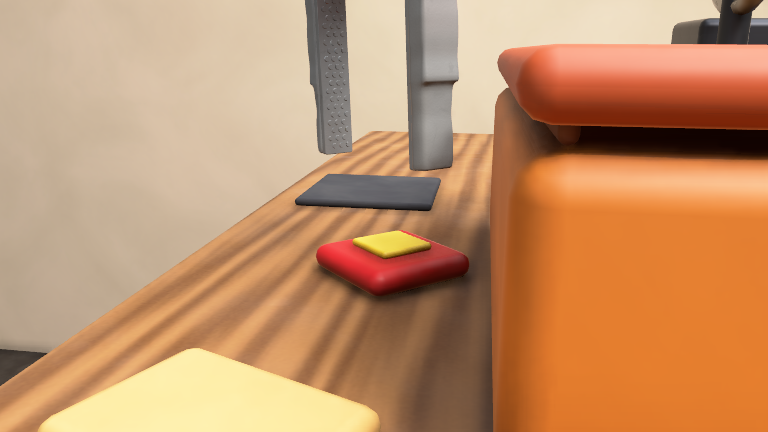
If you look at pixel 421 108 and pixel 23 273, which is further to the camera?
pixel 23 273

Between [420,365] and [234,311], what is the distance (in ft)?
0.30

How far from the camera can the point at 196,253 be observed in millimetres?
356

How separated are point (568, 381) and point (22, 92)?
5.976 feet

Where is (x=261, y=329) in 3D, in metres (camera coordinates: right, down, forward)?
(-0.050, 0.046, 0.259)

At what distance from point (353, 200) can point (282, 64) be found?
1139 millimetres

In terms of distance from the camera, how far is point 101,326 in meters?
0.26

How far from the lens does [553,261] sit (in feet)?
0.45

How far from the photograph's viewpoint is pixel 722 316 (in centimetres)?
13.4

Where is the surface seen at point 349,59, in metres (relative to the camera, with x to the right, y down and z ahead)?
(-0.081, -0.366, 1.491)

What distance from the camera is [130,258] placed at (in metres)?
1.71

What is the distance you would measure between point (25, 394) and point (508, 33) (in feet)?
4.46

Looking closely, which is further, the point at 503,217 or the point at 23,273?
the point at 23,273

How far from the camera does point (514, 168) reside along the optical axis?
5.98 inches

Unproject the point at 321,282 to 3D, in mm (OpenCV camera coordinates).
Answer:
(-31, 33, 312)

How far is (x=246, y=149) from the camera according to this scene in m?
1.59

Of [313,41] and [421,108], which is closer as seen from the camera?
[421,108]

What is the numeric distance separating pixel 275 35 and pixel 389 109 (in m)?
0.32

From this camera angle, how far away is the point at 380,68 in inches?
58.48

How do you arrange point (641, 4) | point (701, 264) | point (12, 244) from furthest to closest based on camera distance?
point (12, 244) > point (641, 4) > point (701, 264)

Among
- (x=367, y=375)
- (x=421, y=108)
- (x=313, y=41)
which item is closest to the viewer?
(x=367, y=375)

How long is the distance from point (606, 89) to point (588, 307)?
0.153ft

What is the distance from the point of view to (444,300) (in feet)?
0.95
